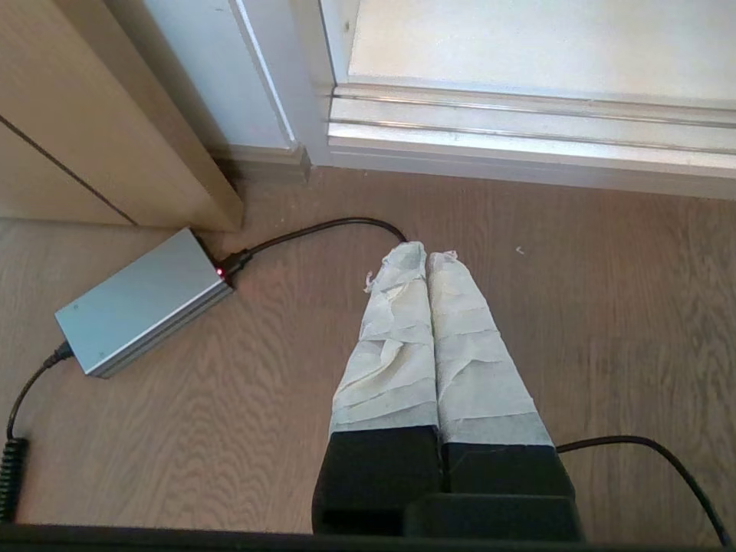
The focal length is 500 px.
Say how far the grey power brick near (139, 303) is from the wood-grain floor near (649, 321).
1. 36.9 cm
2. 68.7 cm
2.
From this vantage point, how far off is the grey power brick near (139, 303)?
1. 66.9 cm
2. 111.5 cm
1.
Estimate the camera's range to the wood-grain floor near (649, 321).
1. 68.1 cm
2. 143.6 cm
1.
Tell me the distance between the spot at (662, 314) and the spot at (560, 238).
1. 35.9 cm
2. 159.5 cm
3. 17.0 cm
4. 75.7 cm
3.
